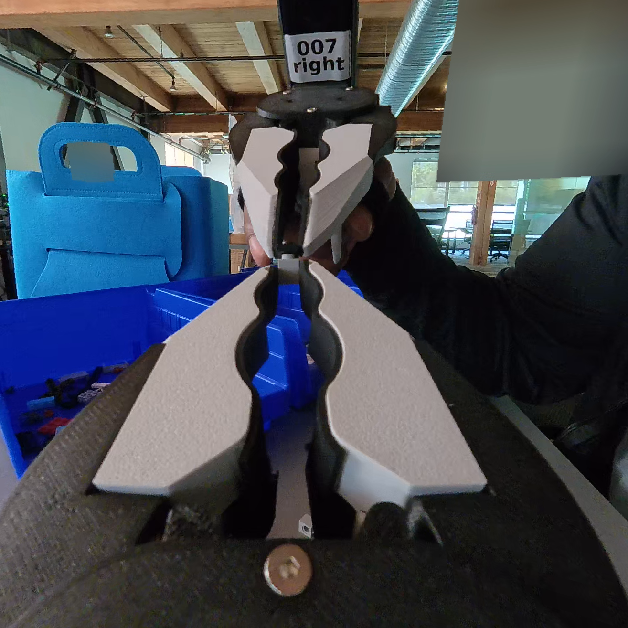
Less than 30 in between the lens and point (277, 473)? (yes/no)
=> yes
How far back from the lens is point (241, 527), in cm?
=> approximately 23.8 cm
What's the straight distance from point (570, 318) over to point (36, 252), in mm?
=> approximately 703 mm
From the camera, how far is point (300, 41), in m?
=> approximately 0.224 m
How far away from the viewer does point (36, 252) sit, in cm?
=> approximately 57.1 cm
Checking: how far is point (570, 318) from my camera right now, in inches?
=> approximately 14.1 in
